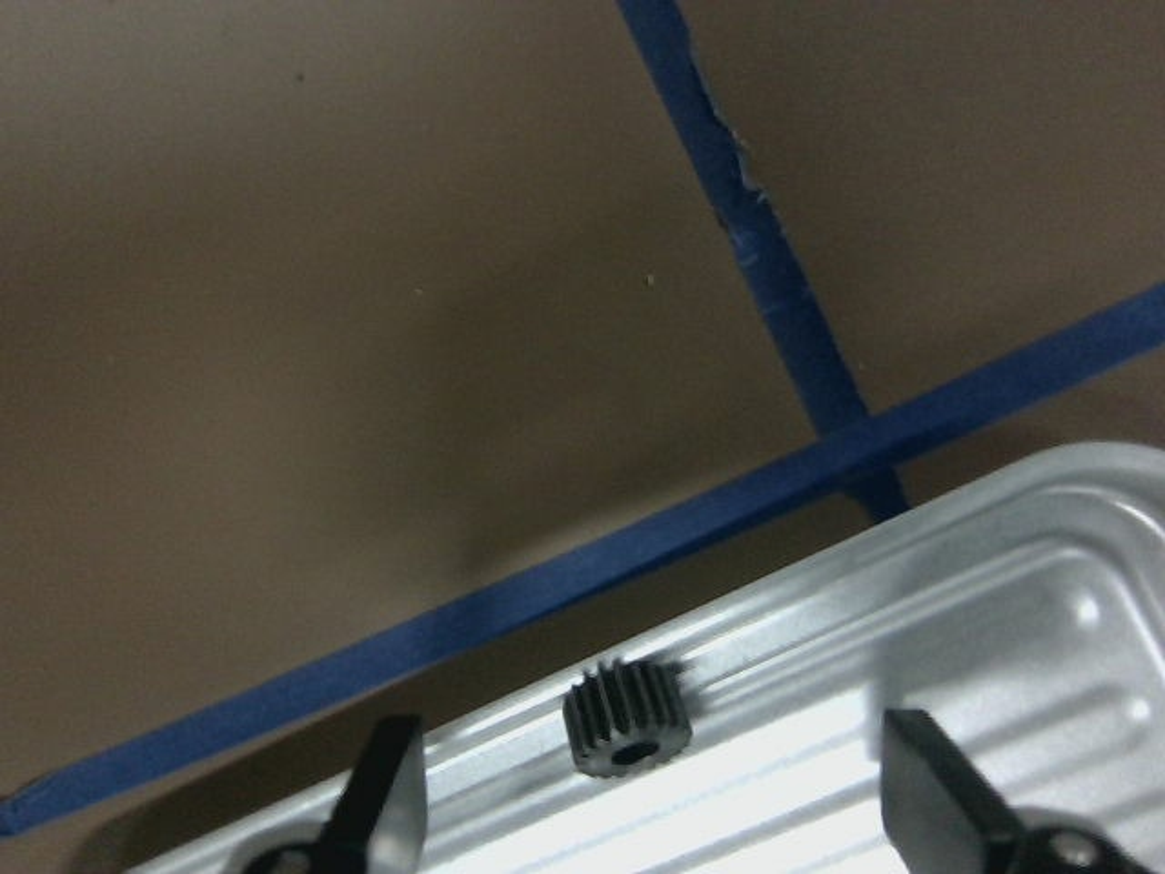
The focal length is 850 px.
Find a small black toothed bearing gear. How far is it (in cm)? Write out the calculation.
Location: (625, 714)
Edge pixels: (567, 731), (682, 703)
Size in the image = √((682 − 567)² + (731 − 703)²) = 118 px
Real size ≈ 2.2 cm
Distance = focal length × real size / size in the image = 850 × 2.2 / 118 = 15.8 cm
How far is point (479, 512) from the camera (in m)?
0.171
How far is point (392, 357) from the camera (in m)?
0.174
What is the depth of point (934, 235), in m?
0.155
